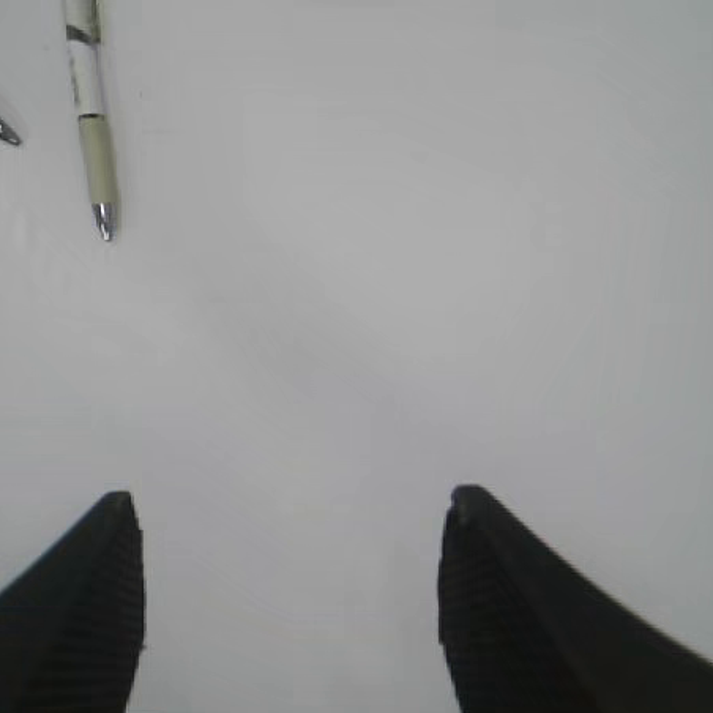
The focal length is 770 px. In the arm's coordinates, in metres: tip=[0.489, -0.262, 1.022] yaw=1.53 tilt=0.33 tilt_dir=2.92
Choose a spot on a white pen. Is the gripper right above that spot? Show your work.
White pen: pixel (89, 87)
Going straight down, the gripper lands at: (247, 349)
Gap right in the picture ≈ -0.070 m
Gap up in the picture ≈ 0.117 m
Picture right, in the arm's axes = (cos(yaw), sin(yaw)) = (cos(1.53), sin(1.53)) = (0.041, 0.999)
Picture up, in the arm's axes = (-sin(yaw), cos(yaw)) = (-0.999, 0.041)
Move = gap right * picture right + gap up * picture up = -0.070 * (0.041, 0.999) + 0.117 * (-0.999, 0.041) = (-0.120, -0.065) m
Target = tip + move = (0.489, -0.262) + (-0.120, -0.065) = (0.369, -0.327) m
Distance to move = sqrt((-0.120)^2 + (-0.065)^2) = 0.136 m
Lined up (within 0.02 m)? 0.136 >= 0.02, so no
